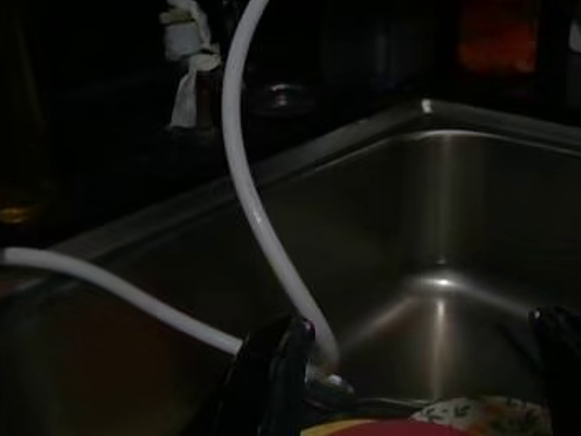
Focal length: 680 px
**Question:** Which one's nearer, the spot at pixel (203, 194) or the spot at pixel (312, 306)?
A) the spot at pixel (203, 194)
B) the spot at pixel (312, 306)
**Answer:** B

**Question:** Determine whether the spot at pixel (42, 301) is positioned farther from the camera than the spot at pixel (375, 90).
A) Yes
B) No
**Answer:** B

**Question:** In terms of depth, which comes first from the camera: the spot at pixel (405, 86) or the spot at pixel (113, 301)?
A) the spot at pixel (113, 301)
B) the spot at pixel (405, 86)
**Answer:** A

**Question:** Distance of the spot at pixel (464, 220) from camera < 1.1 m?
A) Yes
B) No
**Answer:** A

